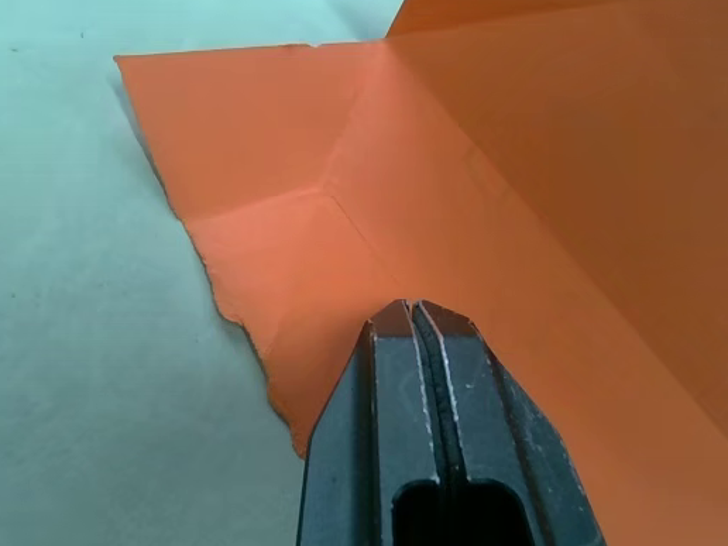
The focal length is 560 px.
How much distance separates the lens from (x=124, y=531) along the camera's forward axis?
77 millimetres

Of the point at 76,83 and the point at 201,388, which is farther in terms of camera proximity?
the point at 76,83

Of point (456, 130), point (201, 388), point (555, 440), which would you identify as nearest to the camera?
point (555, 440)

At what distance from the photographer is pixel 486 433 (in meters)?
0.06

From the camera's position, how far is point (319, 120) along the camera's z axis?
13.0 centimetres

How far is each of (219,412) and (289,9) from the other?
0.13 m

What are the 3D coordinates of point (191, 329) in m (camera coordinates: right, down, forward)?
(-0.030, 0.010, 0.098)

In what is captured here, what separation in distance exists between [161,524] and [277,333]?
3.5 centimetres

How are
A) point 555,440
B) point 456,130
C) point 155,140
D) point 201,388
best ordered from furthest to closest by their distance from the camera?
point 456,130
point 155,140
point 201,388
point 555,440

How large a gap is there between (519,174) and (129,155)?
0.09 metres

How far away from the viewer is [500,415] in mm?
65

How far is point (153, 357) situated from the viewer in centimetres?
9.3

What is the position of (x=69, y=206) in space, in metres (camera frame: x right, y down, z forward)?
(-0.056, -0.013, 0.105)

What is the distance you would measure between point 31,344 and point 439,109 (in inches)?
4.14

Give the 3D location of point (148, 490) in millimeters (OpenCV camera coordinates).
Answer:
(-32, 32, 81)

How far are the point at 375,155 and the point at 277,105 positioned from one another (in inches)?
1.00

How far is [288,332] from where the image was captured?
0.10 metres

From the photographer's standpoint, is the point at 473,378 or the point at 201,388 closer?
the point at 473,378

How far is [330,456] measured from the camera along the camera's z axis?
2.50 inches

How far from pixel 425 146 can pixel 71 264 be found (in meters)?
0.08

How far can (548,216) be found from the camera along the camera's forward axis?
13.1cm

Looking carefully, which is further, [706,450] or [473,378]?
[706,450]

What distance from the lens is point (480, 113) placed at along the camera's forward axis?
136 mm
